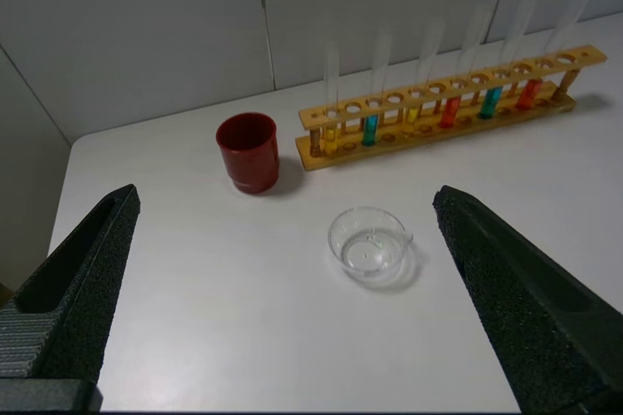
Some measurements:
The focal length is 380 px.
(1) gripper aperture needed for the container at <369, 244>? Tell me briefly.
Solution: 9.8 cm, roughly.
